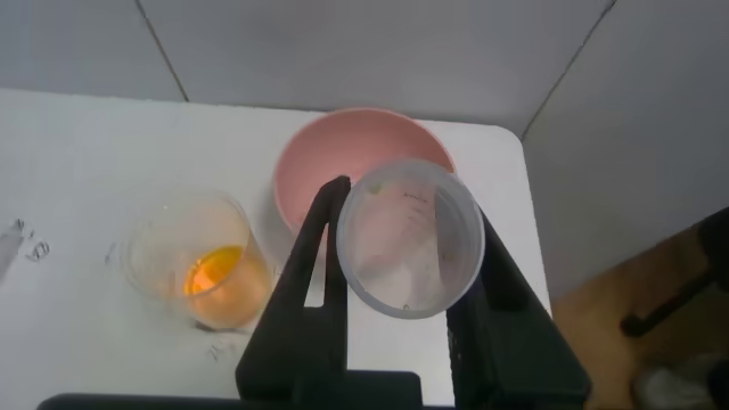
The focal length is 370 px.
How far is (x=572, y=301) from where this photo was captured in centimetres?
107.5

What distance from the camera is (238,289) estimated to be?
246 millimetres

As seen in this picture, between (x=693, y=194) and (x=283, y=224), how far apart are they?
62.3cm

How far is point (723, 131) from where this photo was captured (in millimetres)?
432

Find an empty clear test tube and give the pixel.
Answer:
[410,237]

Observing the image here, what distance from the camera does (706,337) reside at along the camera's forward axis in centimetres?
103.7

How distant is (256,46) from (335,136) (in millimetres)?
117

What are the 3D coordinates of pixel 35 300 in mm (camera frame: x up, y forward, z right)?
(-78, 312, -278)

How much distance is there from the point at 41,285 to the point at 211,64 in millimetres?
254

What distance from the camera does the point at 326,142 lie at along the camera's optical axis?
1.127ft

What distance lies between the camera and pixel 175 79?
396 millimetres

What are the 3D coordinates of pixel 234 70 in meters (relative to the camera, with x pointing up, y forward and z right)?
(0.143, 0.380, -0.132)

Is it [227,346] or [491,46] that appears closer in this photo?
[227,346]

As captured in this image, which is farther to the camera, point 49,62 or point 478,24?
point 49,62

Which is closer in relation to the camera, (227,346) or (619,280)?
(227,346)

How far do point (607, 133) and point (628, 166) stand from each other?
9.5 cm

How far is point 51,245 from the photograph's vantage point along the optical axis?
0.34 m

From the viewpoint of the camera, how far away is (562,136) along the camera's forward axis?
45.2 cm
